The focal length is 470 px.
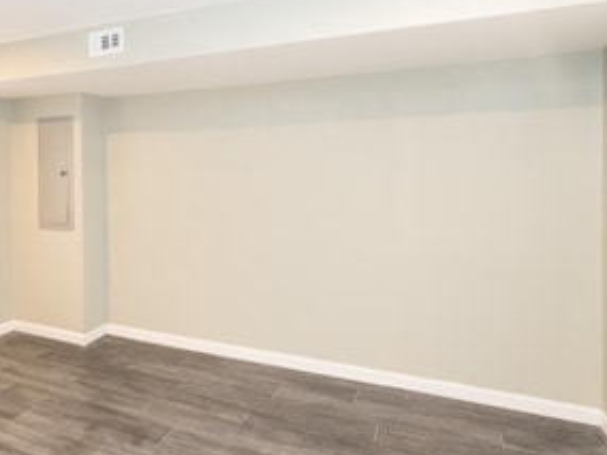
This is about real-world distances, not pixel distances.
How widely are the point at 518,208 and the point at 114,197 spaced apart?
2978mm

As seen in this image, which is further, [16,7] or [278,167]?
[278,167]

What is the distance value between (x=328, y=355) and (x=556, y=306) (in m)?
1.42

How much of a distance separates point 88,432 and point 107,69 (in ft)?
7.14

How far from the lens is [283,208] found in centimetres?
352

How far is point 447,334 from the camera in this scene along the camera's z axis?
337cm

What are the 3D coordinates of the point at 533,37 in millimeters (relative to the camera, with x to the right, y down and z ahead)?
(1096, -988, 2562)

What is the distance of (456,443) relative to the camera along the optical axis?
289 cm

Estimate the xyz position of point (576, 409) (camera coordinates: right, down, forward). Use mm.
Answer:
(1458, 987, 3240)

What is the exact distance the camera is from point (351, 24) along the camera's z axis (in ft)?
7.51

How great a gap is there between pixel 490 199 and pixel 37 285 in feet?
11.8

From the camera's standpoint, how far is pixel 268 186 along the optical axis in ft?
11.6

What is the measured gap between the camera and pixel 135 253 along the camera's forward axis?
3861 millimetres

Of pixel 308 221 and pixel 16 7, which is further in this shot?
pixel 308 221

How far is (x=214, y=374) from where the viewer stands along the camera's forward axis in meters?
3.46

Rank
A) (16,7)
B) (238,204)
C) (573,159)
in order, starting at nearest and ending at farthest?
(16,7)
(573,159)
(238,204)

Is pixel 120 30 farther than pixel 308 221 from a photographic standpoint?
No

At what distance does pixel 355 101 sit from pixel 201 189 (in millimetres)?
1346

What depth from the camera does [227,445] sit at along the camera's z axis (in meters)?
2.65

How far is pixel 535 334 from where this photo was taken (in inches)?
128

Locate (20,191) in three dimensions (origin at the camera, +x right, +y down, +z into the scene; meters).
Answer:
(-2.58, -0.33, 3.74)

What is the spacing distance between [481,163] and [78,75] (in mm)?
2671

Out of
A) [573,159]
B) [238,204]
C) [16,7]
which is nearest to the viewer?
[16,7]
